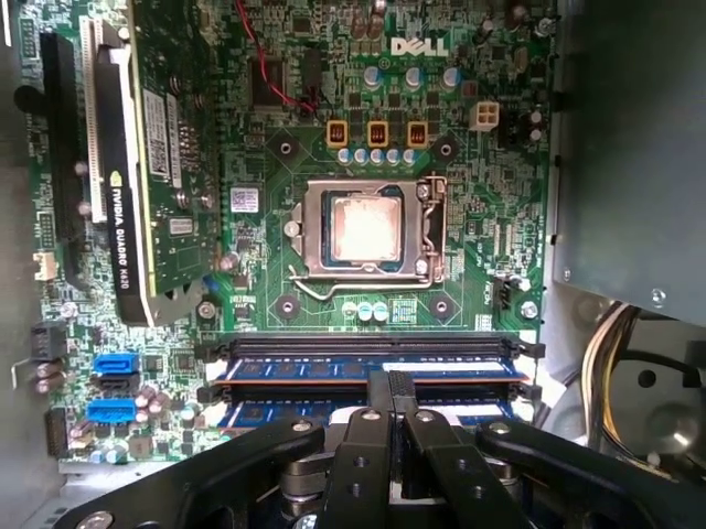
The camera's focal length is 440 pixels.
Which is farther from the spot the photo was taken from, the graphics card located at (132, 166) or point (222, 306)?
point (222, 306)
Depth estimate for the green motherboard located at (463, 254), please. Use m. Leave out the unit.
0.211
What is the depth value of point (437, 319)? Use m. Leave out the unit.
0.215
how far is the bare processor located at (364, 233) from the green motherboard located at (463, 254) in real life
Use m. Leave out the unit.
0.050
